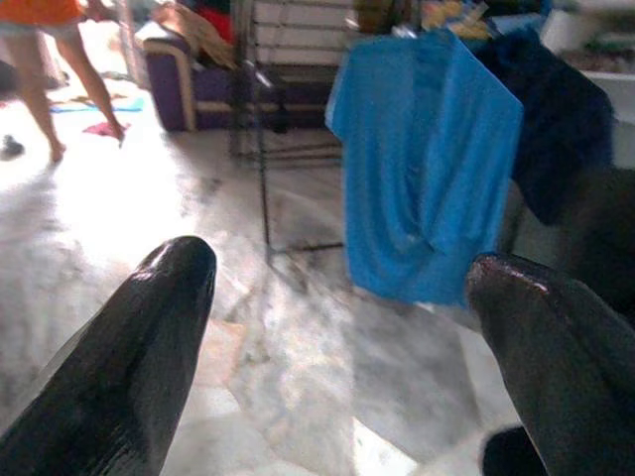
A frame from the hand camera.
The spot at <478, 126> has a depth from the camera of 82cm.
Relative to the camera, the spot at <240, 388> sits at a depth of 94cm.
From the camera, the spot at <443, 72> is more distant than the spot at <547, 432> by 75cm.
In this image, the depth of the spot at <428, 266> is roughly 97cm.
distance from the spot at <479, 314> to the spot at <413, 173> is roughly 85cm
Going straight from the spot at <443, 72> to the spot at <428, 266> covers 43cm.
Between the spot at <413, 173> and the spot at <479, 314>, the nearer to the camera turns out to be the spot at <479, 314>.
